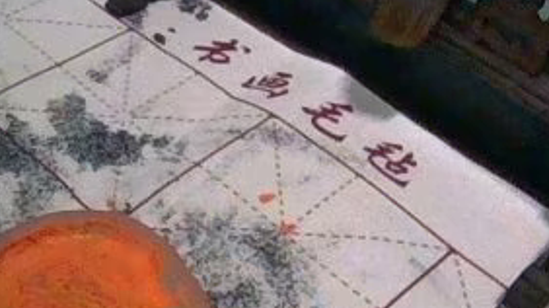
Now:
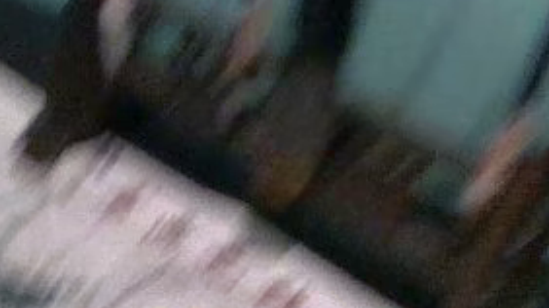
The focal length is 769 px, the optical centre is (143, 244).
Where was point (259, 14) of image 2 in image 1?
out of view
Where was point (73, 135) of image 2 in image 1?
out of view
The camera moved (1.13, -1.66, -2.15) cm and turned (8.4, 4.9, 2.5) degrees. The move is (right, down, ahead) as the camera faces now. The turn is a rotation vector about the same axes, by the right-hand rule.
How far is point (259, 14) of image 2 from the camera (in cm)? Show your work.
Same point in image 1: out of view, so can't triangulate
Depth by eye ≈ 32.5 cm
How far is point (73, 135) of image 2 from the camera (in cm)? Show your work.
Same point in image 1: out of view, so can't triangulate
Depth by eye ≈ 44.6 cm
